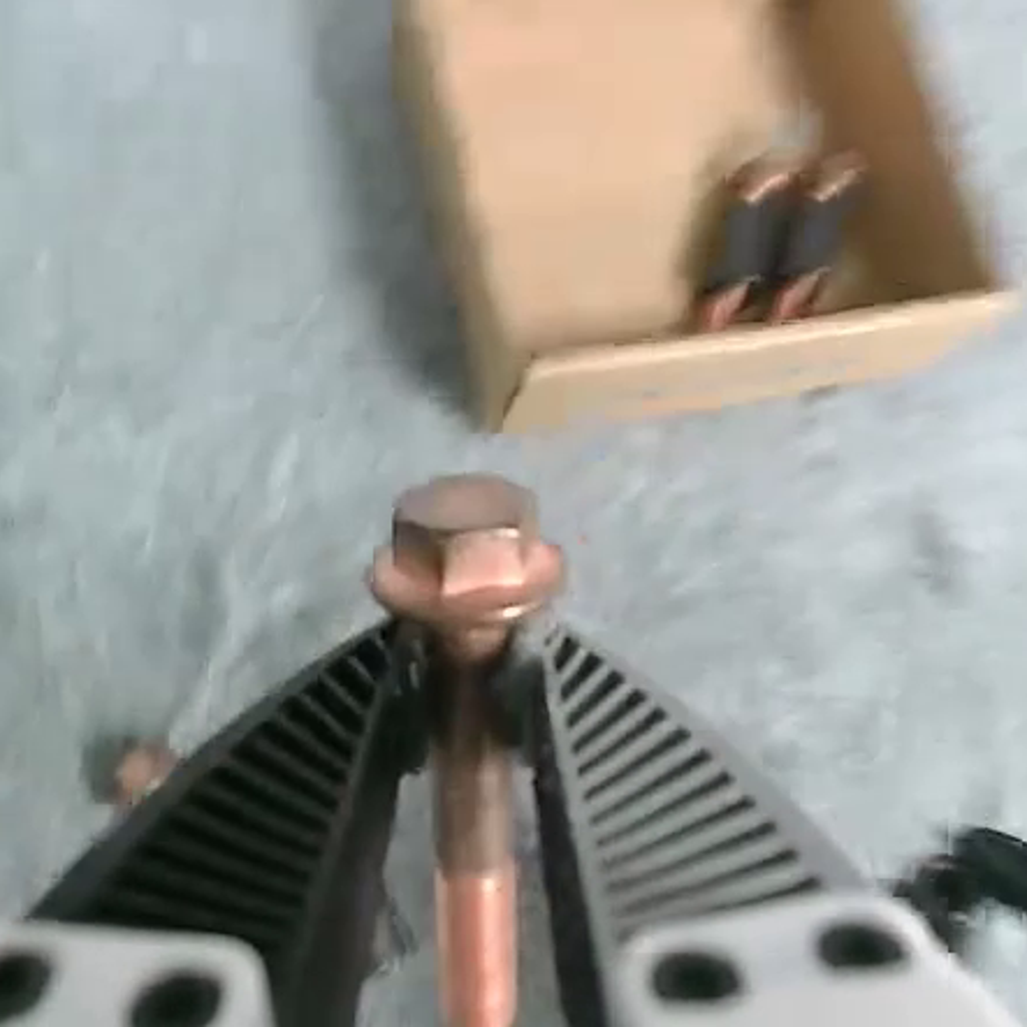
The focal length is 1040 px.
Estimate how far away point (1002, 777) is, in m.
0.307
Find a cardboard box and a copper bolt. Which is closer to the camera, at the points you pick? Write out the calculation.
Cardboard box: at (592, 63), depth ≈ 34.0 cm
Copper bolt: at (464, 569), depth ≈ 10.7 cm
Compare the depths: 10.7 < 34.0
Closer to the camera: copper bolt
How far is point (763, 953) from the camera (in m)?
0.075
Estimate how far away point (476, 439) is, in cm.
30.3
